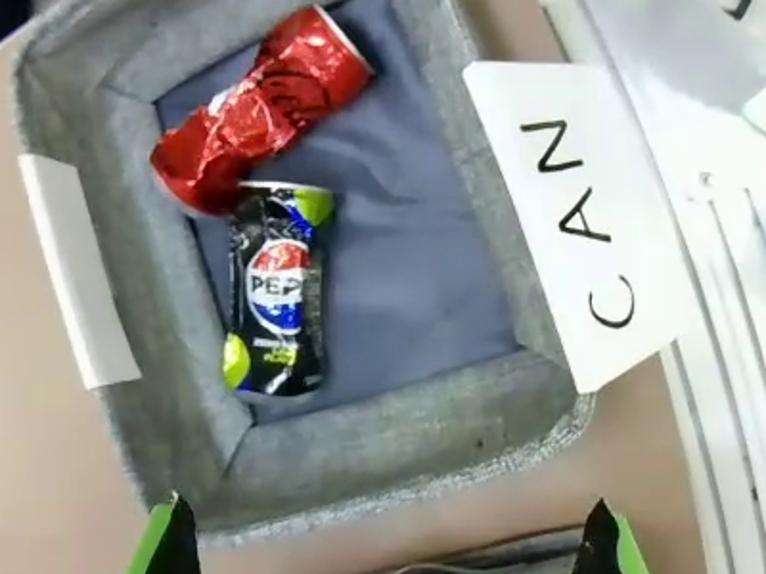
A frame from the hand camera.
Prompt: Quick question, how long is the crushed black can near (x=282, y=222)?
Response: approx. 10.8 centimetres

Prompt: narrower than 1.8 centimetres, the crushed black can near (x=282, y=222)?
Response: no

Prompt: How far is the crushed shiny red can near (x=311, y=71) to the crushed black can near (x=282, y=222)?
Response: approx. 8.0 centimetres

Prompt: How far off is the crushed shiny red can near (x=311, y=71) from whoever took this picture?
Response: approx. 33.3 centimetres

